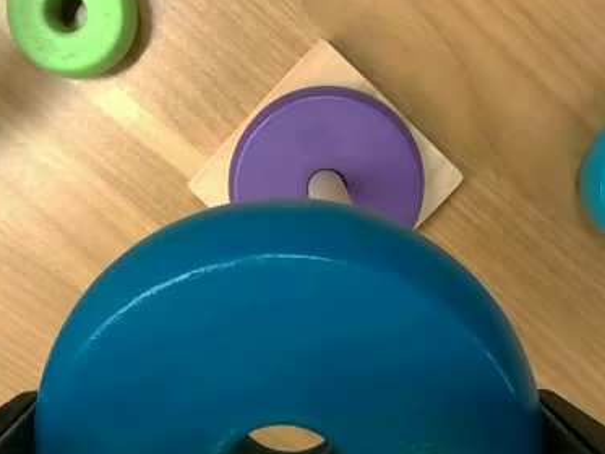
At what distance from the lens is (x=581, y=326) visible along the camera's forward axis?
0.300 m

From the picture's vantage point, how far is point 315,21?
0.267m

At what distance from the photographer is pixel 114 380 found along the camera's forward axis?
0.240 feet

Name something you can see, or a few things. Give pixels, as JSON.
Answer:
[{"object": "purple ring", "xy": [331, 125]}, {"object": "dark blue ring", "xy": [296, 351]}, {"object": "light green ring", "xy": [70, 52]}, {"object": "peg", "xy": [328, 188]}]

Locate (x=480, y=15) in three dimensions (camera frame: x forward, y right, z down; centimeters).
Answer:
(26.7, 7.6, -9.1)

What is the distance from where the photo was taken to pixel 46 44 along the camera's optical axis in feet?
0.825

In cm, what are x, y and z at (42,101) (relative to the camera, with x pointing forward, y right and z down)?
(27.6, -11.6, -5.6)

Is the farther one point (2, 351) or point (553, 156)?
point (2, 351)

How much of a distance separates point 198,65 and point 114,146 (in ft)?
0.174

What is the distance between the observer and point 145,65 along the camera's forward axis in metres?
0.272

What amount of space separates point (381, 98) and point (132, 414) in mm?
204

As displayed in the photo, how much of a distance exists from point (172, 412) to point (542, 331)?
26.2 cm

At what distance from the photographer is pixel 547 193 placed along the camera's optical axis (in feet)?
0.935

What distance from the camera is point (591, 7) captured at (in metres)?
0.265

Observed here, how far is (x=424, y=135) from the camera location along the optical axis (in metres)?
0.279

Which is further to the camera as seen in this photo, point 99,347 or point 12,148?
point 12,148

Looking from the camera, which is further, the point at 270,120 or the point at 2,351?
the point at 2,351

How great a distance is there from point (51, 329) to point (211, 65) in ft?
0.485
